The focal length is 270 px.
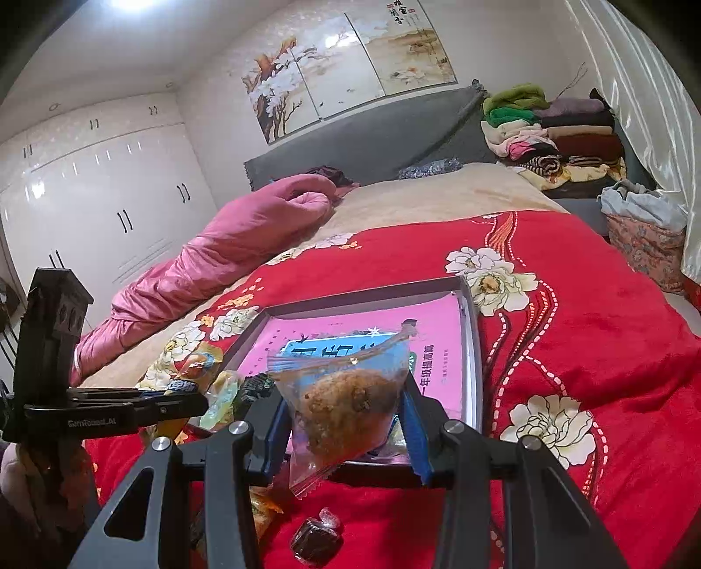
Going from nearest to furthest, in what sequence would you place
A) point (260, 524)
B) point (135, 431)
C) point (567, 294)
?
point (135, 431)
point (260, 524)
point (567, 294)

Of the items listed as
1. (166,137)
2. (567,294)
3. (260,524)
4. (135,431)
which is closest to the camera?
(135,431)

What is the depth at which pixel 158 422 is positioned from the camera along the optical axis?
14.1 cm

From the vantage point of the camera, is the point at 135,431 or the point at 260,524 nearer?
the point at 135,431

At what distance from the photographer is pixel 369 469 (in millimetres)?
150

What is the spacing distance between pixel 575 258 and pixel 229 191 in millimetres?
3045

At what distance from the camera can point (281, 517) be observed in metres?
0.157

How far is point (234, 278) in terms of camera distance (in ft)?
2.655

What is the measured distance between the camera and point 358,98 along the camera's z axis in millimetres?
1752

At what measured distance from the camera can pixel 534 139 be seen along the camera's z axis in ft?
3.292

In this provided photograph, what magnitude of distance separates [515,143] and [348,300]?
1.494 metres

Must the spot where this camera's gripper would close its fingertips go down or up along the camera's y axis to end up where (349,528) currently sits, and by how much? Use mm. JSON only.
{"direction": "down", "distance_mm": 115}

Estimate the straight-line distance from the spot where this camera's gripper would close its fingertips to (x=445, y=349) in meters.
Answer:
0.151

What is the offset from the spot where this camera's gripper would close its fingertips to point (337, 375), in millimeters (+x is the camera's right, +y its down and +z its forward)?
(-5, -10, -30)

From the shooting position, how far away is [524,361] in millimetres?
182

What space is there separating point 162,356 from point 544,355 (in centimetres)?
59.9

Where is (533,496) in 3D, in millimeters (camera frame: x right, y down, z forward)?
(48, 49, 44)

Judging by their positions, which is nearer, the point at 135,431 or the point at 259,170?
the point at 135,431

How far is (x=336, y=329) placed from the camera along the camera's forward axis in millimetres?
350

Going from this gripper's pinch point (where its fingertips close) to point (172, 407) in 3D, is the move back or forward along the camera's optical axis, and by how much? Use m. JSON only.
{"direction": "forward", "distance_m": 0.024}

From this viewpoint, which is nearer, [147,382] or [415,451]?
[415,451]

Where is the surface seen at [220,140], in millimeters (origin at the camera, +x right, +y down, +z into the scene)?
(-1374, -1800, 2267)

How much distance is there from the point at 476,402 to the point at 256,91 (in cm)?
295.9

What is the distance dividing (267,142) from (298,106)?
47.7cm

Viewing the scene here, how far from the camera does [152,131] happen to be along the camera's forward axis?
186.3 cm

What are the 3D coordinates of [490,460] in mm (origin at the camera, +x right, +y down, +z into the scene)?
(43, 46, 63)

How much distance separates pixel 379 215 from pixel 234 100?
2.502 m
